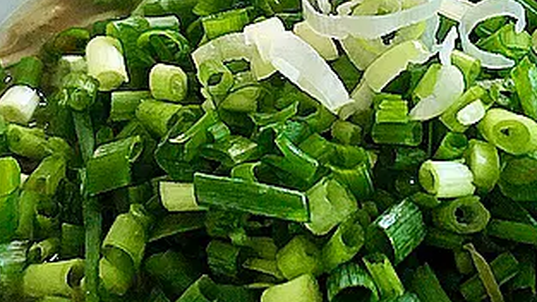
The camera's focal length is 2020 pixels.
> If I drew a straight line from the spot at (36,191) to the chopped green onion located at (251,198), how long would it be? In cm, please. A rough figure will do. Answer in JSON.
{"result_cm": 5}
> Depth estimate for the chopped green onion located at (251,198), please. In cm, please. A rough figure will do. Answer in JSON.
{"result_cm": 34}
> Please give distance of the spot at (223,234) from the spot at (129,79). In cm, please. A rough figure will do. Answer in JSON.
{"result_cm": 5}
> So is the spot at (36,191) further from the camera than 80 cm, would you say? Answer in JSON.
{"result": false}
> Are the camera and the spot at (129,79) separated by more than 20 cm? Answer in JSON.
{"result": true}
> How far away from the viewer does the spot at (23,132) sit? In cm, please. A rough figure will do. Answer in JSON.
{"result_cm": 38}
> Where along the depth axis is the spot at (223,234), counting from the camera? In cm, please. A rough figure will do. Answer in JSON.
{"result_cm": 34}
